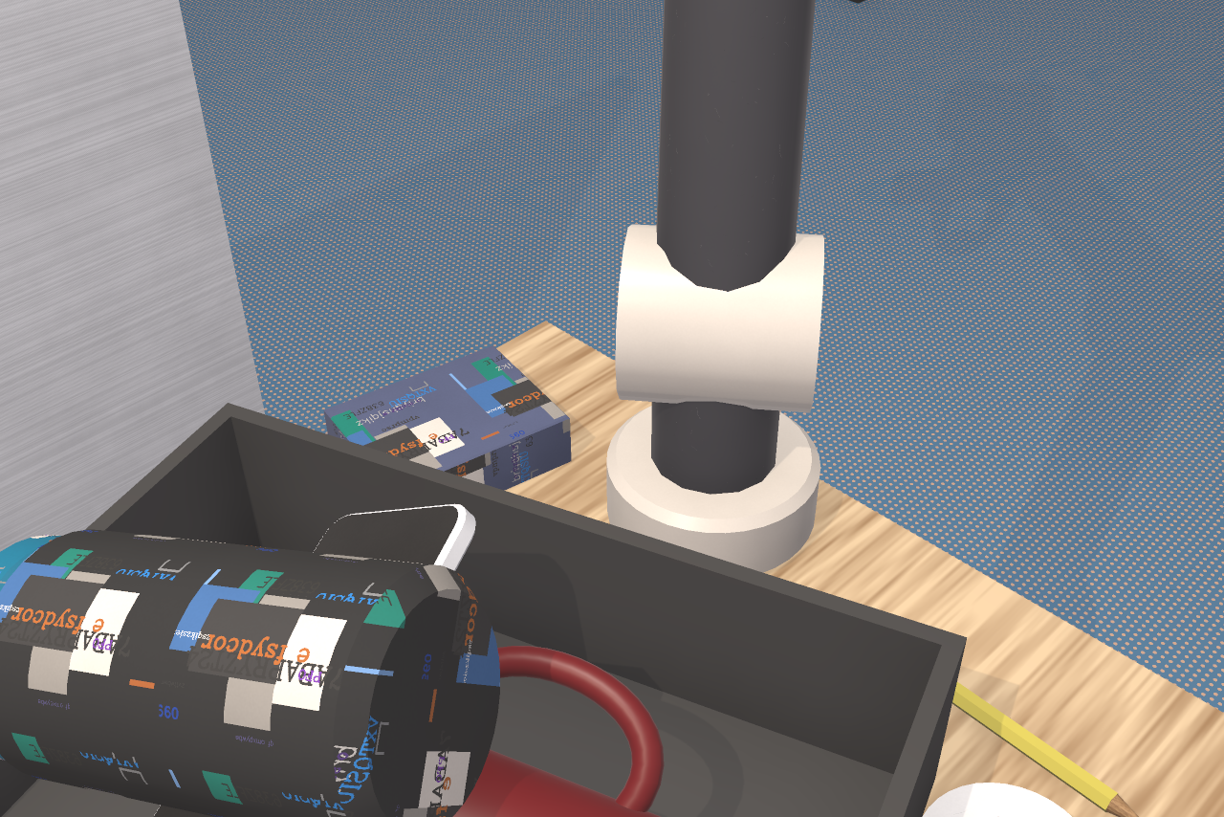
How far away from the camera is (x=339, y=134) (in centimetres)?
229.9

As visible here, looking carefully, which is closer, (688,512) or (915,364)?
(688,512)

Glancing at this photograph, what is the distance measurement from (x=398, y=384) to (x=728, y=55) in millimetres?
246

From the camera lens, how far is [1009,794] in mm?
465

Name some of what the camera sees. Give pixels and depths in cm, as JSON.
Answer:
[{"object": "box", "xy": [462, 421], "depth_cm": 61.5}]

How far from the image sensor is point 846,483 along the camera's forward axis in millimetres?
1589

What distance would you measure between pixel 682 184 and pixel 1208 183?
190.7 centimetres

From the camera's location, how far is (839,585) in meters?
0.57

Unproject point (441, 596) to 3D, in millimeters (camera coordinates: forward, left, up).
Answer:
(367, 46, -51)

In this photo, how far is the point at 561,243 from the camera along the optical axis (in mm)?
2016

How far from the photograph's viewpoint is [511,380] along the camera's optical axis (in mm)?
639

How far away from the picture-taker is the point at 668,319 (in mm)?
509

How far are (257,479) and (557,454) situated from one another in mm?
138

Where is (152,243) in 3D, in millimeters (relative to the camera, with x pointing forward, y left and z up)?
(951, 321, 115)

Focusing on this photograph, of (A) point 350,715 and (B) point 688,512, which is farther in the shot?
(B) point 688,512

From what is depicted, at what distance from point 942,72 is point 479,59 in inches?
33.49

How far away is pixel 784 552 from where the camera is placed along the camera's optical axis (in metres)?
0.57

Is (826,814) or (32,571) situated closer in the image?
(32,571)
